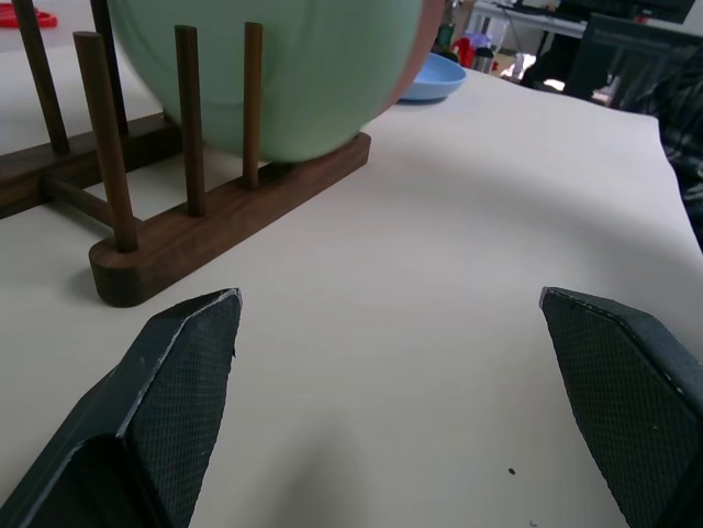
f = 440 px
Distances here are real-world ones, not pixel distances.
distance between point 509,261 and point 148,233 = 191 millimetres.
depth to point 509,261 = 251 millimetres.
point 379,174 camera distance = 322 millimetres.
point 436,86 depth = 470 millimetres.
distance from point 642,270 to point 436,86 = 296 millimetres.
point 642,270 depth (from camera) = 269 millimetres.
